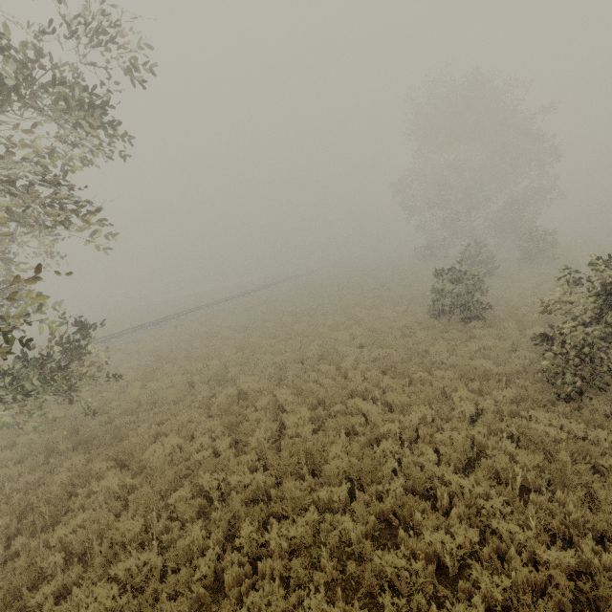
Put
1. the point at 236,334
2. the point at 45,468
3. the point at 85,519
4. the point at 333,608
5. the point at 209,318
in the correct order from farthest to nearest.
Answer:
1. the point at 209,318
2. the point at 236,334
3. the point at 45,468
4. the point at 85,519
5. the point at 333,608

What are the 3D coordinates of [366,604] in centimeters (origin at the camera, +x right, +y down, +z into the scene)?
(86, 425, 435)

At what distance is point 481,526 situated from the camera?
5.09m

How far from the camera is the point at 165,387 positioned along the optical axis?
1317cm

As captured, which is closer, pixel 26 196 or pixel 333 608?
pixel 333 608

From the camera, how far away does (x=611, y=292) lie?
283 inches

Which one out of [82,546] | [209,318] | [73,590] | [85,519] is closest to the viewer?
[73,590]

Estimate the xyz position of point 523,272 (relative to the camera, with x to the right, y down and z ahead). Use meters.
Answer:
(16.64, -2.60, 23.41)

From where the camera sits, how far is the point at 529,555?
14.5ft

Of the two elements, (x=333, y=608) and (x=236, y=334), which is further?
(x=236, y=334)

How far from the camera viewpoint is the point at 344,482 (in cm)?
614

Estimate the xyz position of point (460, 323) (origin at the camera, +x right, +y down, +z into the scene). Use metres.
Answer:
(6.86, 0.79, 13.60)

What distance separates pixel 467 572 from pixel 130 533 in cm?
573

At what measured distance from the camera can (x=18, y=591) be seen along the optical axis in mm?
5348

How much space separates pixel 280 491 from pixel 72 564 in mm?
4111

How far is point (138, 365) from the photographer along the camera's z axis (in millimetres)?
16844

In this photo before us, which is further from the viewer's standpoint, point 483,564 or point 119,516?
point 119,516

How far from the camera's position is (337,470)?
20.7 feet

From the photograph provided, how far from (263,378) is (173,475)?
17.0ft

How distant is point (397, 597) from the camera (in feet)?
14.3

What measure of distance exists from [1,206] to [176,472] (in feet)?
21.5
